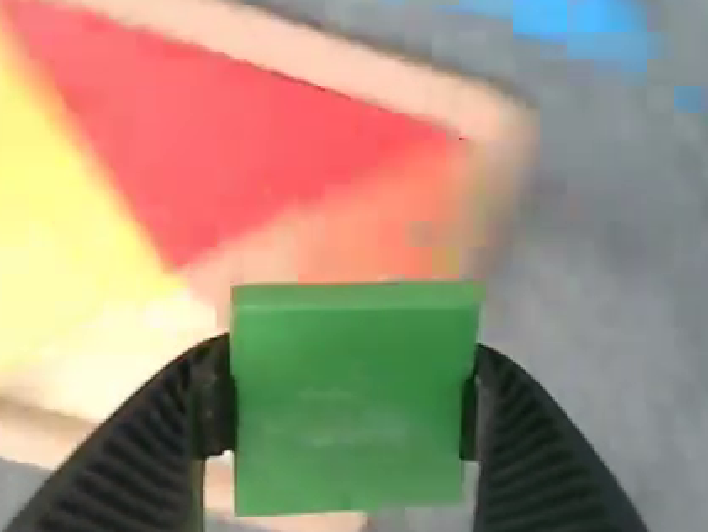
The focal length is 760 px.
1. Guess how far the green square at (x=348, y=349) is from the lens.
122 mm.
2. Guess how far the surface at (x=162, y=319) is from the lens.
186 mm.
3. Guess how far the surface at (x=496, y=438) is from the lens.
107 mm.
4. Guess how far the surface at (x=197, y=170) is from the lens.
167 mm.
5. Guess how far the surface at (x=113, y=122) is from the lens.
163 mm.
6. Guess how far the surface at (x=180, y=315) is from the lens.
186 mm.
